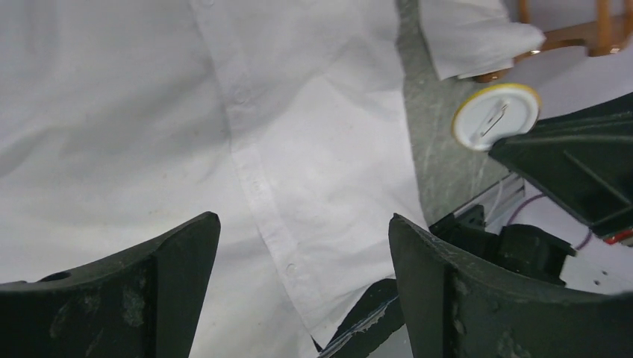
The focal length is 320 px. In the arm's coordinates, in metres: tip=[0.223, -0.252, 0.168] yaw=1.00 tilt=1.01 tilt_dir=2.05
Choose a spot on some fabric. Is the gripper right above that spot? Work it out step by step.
Fabric: pixel (475, 41)
Going straight down, the gripper lands at: (195, 192)
Error right in the image ≈ 0.359 m
Error up in the image ≈ 0.192 m
Image right, in the arm's axes = (cos(yaw), sin(yaw)) = (cos(1.00), sin(1.00)) = (0.540, 0.841)
Image up, in the arm's axes = (-sin(yaw), cos(yaw)) = (-0.841, 0.540)
Move = error right · image right + error up · image up = 0.359 · (0.540, 0.841) + 0.192 · (-0.841, 0.540) = (0.032, 0.406) m
Goal = tip + move = (0.223, -0.252) + (0.032, 0.406) = (0.255, 0.154) m
Length of the move = √(0.032² + 0.406²) = 0.407 m
Lined up (within 0.02 m)? 0.407 ≥ 0.02, so no
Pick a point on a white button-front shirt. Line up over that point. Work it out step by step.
White button-front shirt: pixel (192, 107)
Going straight down, the gripper lands at: (195, 192)
Error right in the image ≈ -0.005 m
Error up in the image ≈ 0.067 m
Image right, in the arm's axes = (cos(yaw), sin(yaw)) = (cos(1.00), sin(1.00)) = (0.540, 0.841)
Image up, in the arm's axes = (-sin(yaw), cos(yaw)) = (-0.841, 0.540)
Move = error right · image right + error up · image up = -0.005 · (0.540, 0.841) + 0.067 · (-0.841, 0.540) = (-0.059, 0.032) m
Goal = tip + move = (0.223, -0.252) + (-0.059, 0.032) = (0.164, -0.220) m
Length of the move = √((-0.059)² + 0.032²) = 0.067 m
Already lined up (within 0.02 m)? 0.067 ≥ 0.02, so no
